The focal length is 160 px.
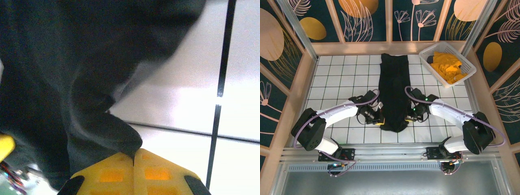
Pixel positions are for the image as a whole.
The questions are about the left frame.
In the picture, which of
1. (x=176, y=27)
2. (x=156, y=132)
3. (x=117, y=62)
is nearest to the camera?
(x=176, y=27)

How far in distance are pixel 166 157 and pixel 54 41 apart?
6.35 inches

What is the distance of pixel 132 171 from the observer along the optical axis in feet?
0.215

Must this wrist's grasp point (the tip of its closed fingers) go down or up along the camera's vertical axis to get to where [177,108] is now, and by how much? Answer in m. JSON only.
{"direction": "up", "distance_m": 0.026}

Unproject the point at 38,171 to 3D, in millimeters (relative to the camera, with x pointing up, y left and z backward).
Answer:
(-151, 192, -333)

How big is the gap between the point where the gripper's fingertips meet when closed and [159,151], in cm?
8.1

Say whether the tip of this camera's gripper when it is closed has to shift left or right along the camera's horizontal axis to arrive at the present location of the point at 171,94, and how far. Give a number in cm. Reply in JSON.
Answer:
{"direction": "right", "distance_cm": 3.2}

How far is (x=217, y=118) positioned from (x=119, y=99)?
86mm

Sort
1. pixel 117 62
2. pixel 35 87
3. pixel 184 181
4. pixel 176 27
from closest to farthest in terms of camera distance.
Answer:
pixel 184 181 < pixel 176 27 < pixel 117 62 < pixel 35 87

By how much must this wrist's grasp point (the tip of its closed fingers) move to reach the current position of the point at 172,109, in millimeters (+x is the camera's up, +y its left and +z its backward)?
(26, -34, -45)

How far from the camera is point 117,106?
0.535 feet

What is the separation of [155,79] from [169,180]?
8.6 cm

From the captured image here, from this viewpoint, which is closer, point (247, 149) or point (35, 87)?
point (247, 149)

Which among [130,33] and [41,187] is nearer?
[130,33]

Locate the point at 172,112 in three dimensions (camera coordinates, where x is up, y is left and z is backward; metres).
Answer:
(-0.012, -0.037, -0.140)

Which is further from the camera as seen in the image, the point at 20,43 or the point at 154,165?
the point at 20,43

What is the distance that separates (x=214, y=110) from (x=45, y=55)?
6.65 inches

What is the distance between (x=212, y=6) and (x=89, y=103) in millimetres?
112

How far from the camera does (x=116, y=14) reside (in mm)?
118

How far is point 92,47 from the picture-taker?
0.136 metres

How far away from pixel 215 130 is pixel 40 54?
18.6 centimetres

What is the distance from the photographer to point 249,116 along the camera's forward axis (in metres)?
0.115

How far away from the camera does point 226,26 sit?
3.83 inches

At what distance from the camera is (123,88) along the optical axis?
0.479ft

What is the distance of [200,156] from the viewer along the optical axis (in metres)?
0.149

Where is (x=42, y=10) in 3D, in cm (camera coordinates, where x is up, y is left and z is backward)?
(8.0, 7.9, -14.3)

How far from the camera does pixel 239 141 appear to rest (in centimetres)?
12.7
